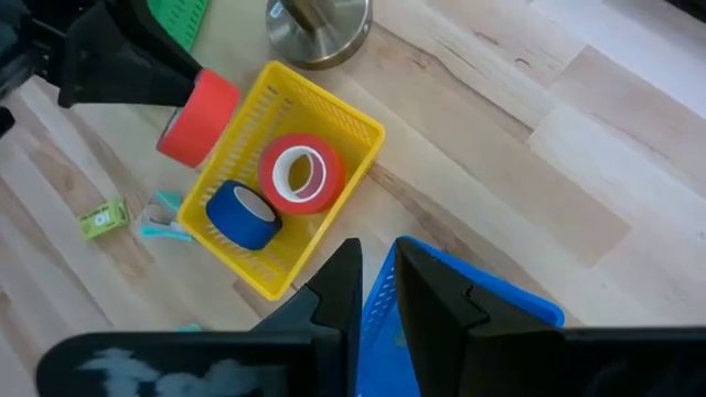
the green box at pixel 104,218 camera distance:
369 mm
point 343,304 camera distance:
66 mm
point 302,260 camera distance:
262 mm
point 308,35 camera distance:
316 mm
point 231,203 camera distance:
280 mm
